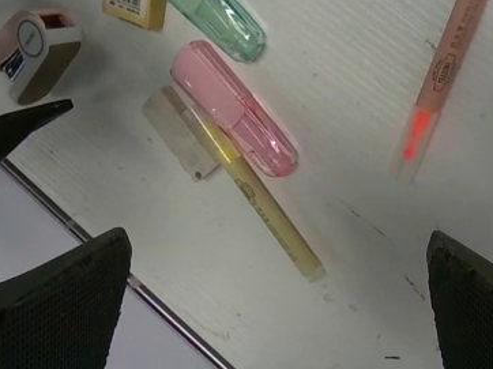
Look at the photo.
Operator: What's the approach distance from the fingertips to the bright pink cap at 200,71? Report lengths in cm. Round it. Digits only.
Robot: 14
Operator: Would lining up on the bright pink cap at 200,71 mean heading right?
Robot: no
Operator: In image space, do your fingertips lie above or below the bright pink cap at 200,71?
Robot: below
